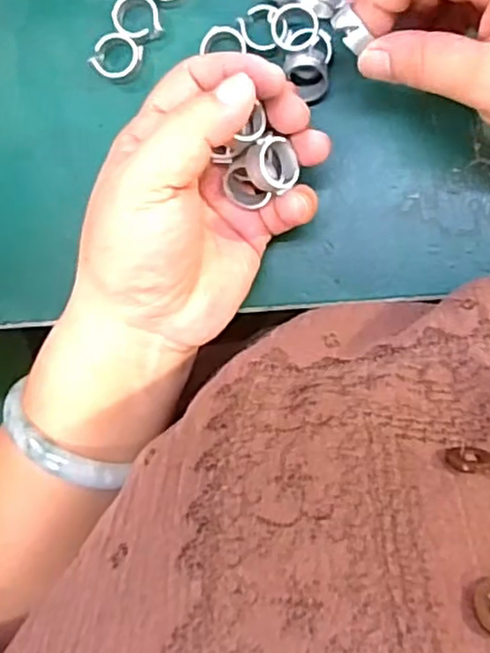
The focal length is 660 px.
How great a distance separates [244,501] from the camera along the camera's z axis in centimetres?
17.6

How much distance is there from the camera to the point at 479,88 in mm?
215

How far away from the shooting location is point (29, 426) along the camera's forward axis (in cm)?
25.9

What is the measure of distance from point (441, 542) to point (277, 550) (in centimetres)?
3.8

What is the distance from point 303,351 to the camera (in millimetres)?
243

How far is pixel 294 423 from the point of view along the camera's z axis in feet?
0.632

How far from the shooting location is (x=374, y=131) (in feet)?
0.947

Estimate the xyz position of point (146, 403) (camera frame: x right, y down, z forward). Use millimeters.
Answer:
(-37, 28, 262)

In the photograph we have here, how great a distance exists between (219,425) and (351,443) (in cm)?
4.1

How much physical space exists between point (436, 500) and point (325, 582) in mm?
33

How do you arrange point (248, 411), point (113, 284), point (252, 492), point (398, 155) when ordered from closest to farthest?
point (252, 492) < point (248, 411) < point (113, 284) < point (398, 155)

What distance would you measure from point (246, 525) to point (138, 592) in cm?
3.1

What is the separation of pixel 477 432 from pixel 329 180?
146mm

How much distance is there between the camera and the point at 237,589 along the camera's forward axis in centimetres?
16.1

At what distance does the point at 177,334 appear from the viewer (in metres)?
0.250

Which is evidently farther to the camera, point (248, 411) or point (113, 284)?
point (113, 284)

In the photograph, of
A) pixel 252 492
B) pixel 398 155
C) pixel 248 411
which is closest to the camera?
pixel 252 492

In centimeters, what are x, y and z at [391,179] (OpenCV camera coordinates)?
(6.6, -6.7, 28.9)

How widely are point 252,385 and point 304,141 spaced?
9.5 centimetres

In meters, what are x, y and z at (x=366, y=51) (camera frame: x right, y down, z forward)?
(0.047, -0.105, 0.241)

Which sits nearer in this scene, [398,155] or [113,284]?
[113,284]

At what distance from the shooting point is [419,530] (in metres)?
0.162
